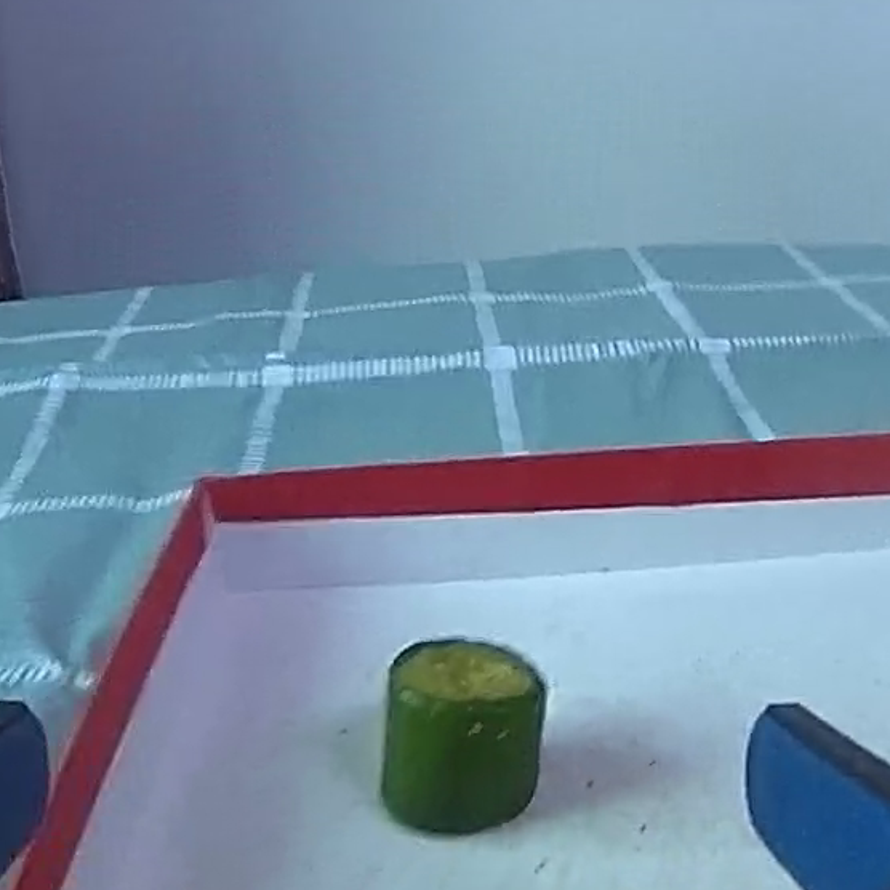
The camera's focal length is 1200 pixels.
The green cucumber chunk or the red-rimmed tray, which one's closer? green cucumber chunk
How wide is the green cucumber chunk from the gripper's point of view in centimetres? 3.2
Estimate the true distance between the red-rimmed tray at (594,477) and the green cucumber chunk at (461,737). Use centimetres. 11.5
